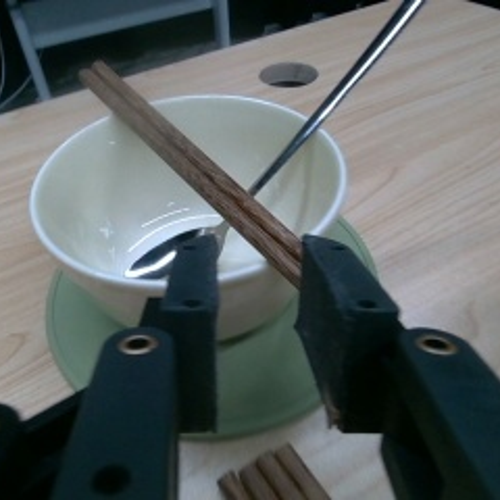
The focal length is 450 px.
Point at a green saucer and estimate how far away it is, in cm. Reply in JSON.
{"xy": [267, 392], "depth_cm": 17.9}
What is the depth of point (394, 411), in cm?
7.1
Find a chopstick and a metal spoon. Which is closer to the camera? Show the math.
Chopstick: at (240, 209), depth: about 14.3 cm
Metal spoon: at (151, 267), depth: about 20.7 cm
Comparison: 14.3 < 20.7
Closer to the camera: chopstick
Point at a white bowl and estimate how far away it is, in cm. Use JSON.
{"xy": [115, 203], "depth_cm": 22.3}
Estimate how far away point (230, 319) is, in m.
0.16
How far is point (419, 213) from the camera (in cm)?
25.1
